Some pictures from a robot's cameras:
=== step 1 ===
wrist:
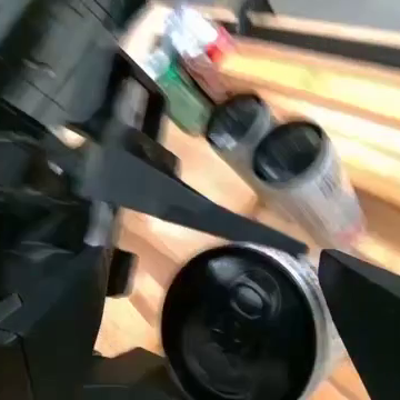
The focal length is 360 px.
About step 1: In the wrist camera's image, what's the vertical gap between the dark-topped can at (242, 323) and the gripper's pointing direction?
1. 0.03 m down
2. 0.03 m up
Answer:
1.
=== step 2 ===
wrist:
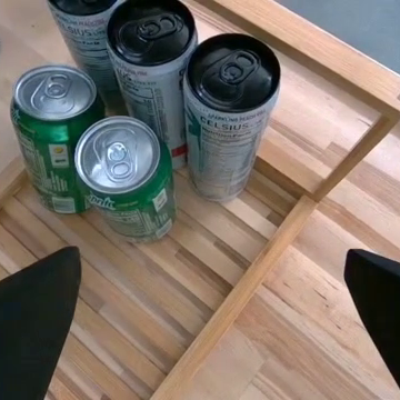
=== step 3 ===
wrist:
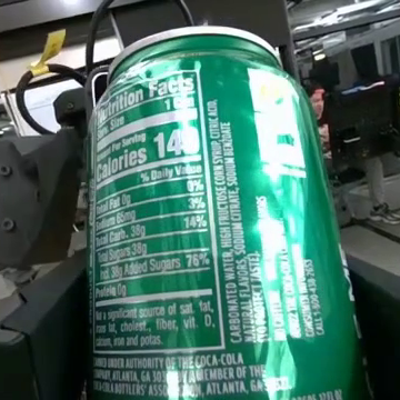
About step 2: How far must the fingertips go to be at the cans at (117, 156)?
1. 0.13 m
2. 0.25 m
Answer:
1.
